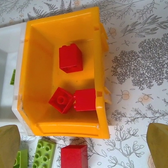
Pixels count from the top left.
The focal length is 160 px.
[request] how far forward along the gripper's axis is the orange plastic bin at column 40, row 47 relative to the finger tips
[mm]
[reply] 189
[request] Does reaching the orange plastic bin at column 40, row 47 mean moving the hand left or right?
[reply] left
